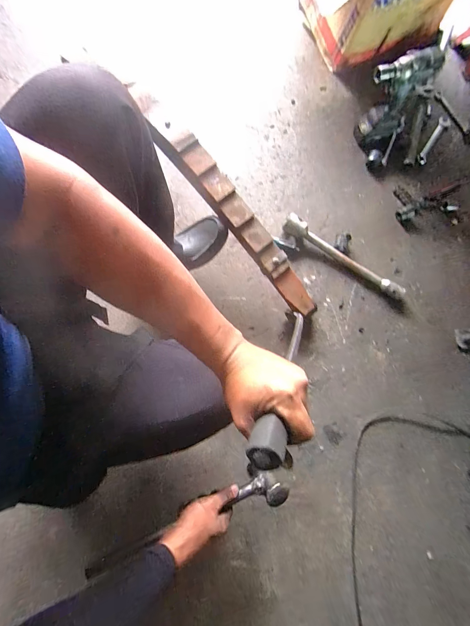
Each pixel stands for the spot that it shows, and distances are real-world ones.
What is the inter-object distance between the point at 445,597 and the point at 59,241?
1029 millimetres

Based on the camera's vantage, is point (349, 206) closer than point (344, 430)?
No

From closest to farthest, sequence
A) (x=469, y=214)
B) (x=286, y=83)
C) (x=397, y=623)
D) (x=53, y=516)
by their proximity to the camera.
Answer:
(x=397, y=623)
(x=53, y=516)
(x=469, y=214)
(x=286, y=83)

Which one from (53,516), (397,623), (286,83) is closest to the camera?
(397,623)

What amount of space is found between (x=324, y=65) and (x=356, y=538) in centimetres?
154.0

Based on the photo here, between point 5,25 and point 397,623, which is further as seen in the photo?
point 5,25

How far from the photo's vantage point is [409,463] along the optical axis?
744 mm

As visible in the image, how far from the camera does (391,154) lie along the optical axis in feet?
3.101

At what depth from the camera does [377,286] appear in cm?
83.3

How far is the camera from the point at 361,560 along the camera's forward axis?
26.92 inches

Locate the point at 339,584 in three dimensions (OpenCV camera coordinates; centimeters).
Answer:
(24.5, 64.0, 66.9)

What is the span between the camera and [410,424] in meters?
0.762

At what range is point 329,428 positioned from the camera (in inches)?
29.56

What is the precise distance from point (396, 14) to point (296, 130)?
0.444 m

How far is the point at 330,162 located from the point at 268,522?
107.9 centimetres

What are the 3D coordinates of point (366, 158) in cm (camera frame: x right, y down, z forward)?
(43.5, -51.1, 93.8)

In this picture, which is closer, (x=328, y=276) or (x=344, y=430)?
(x=344, y=430)

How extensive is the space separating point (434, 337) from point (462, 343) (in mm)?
83

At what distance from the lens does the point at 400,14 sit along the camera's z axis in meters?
0.909

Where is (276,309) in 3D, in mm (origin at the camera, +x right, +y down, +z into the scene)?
(118, -10, 819)

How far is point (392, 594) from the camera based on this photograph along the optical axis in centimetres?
65.7

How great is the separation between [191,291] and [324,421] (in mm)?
611

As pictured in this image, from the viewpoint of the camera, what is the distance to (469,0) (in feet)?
3.422
